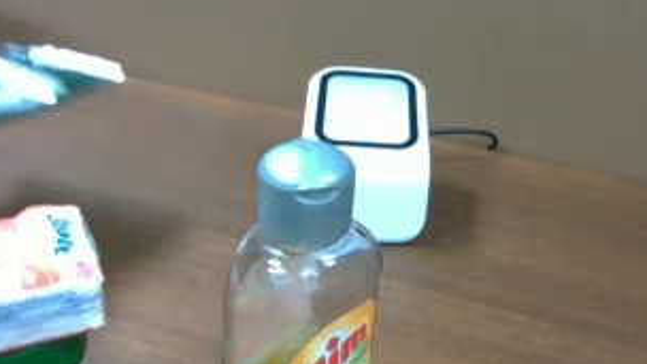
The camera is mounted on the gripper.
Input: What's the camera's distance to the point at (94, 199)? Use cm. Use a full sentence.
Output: The point at (94, 199) lies at roughly 52.6 centimetres from the camera.
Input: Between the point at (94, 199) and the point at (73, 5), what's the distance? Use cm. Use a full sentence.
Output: The point at (73, 5) lies at a distance from the point at (94, 199) of about 31.9 centimetres.
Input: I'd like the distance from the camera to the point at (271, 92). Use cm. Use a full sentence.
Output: From where the picture was taken, the point at (271, 92) is about 70.4 centimetres away.
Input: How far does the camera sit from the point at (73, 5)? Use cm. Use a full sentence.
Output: The distance between the camera and the point at (73, 5) comes out to 75.8 centimetres.
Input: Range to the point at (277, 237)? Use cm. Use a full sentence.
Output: The point at (277, 237) has a depth from the camera of 22.8 centimetres.
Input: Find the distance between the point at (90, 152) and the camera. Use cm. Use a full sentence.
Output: The camera is separated from the point at (90, 152) by 59.5 centimetres.
